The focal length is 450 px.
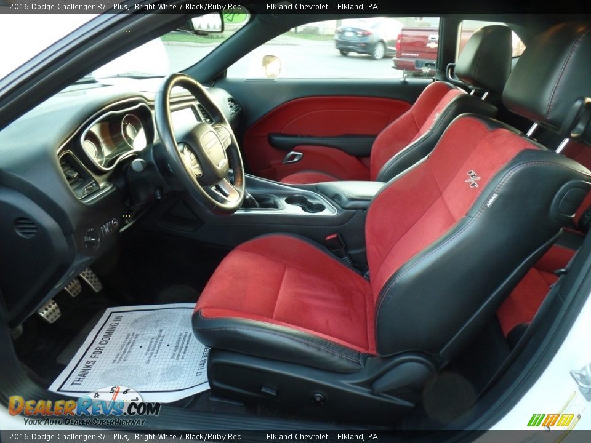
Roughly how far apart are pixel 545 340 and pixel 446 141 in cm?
61

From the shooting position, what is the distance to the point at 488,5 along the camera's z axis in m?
2.37

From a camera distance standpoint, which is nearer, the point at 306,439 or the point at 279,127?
the point at 306,439

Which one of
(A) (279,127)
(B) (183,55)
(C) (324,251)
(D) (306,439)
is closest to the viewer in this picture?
(D) (306,439)

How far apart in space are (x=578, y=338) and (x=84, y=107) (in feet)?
4.57

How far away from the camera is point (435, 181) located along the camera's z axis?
4.28 feet

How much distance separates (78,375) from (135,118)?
2.86ft

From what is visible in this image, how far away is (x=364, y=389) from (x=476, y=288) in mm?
382

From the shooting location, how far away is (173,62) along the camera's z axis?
2.43 meters

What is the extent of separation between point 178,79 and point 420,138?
113 centimetres

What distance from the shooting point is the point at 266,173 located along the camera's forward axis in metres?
2.97

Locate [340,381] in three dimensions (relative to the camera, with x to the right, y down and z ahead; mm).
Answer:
(113, 400, 1138)

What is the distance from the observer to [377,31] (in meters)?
2.66

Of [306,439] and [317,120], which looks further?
[317,120]

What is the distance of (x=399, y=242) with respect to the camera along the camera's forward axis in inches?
50.5

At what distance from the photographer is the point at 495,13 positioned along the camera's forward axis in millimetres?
2420

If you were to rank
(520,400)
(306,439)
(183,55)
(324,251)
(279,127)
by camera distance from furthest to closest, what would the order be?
(279,127) > (183,55) > (324,251) > (306,439) > (520,400)

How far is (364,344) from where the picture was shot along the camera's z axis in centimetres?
125

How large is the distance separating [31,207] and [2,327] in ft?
1.09

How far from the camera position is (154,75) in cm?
218

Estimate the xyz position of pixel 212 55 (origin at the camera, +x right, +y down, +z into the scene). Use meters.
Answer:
(-0.49, -0.97, 2.66)

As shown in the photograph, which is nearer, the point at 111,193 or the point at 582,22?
the point at 582,22

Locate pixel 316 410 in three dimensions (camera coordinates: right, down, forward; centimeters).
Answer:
(6, 50, 121)
